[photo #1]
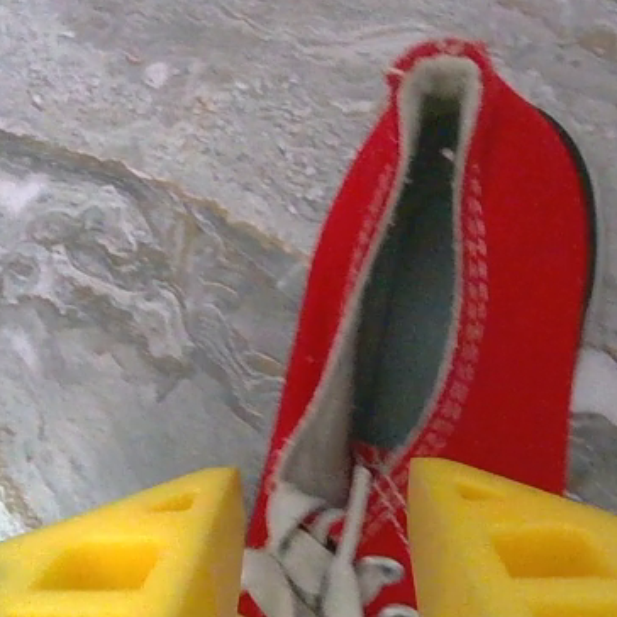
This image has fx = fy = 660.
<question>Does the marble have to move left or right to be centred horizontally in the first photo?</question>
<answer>Right</answer>
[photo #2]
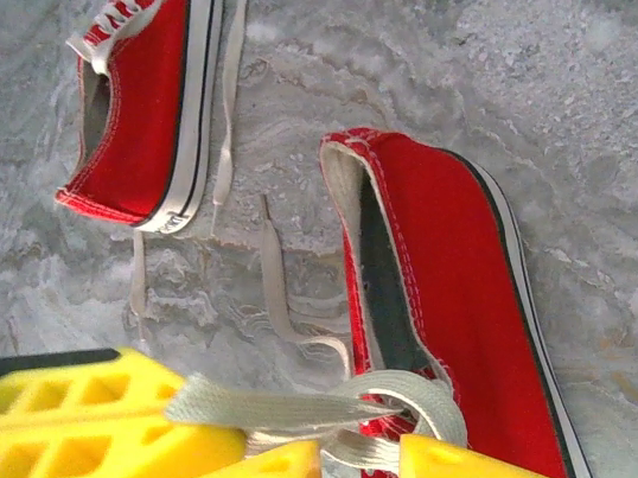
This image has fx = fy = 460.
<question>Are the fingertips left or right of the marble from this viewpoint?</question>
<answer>Left</answer>
